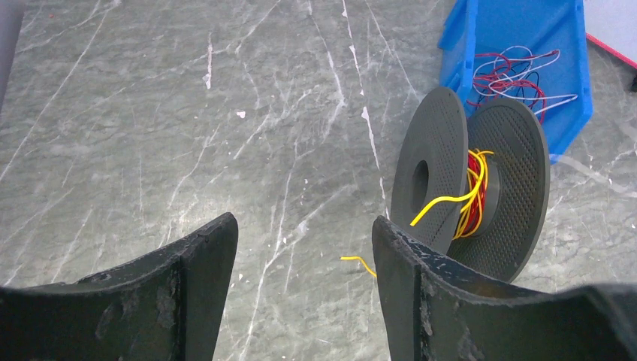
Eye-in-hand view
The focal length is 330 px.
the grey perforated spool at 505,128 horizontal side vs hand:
Right
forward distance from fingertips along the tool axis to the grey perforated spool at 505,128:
15 centimeters
